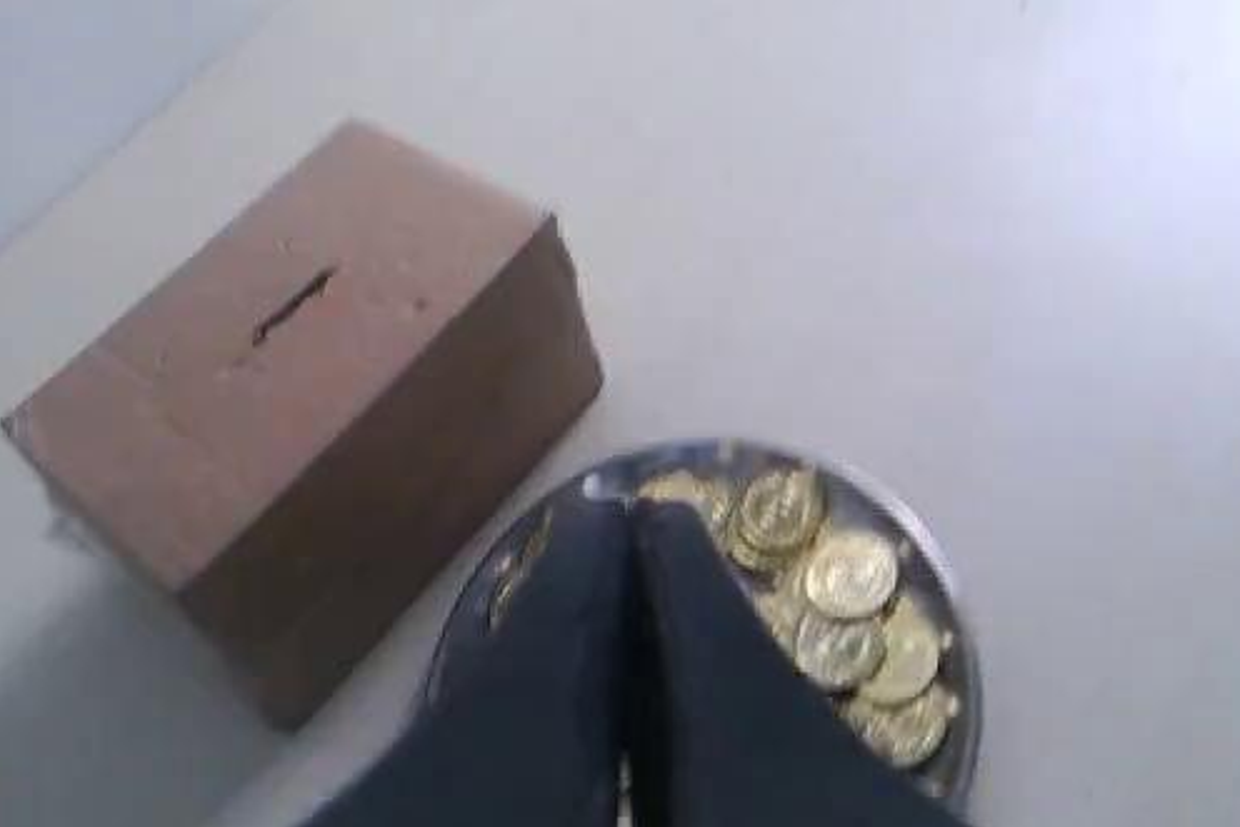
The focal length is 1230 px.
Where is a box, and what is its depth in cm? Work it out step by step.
Position in the image: (311, 430)
Edges: (147, 577), (530, 207)
Span in the image = √((530 − 147)² + (577 − 207)²) = 533 px
Physical span ≈ 19.2 cm
Distance from the camera = focal length × physical span / span in the image = 1230 × 19.2 / 533 = 44.3 cm
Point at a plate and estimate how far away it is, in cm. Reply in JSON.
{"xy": [958, 650], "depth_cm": 43.5}
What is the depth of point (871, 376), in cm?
53.1
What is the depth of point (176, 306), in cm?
50.3
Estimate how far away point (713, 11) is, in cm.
72.6
